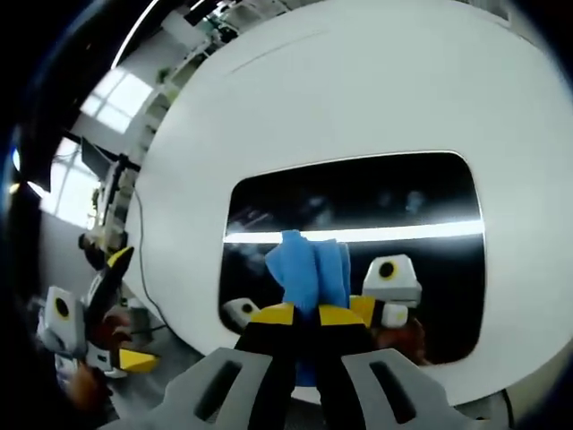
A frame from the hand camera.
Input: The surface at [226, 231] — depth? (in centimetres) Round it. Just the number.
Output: 19
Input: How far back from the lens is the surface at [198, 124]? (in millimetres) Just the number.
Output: 336
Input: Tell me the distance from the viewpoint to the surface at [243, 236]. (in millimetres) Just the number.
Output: 179
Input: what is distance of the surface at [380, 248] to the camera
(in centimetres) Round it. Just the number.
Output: 12
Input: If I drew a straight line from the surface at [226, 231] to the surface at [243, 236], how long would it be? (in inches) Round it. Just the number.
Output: 1
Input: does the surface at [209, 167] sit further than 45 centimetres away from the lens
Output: no
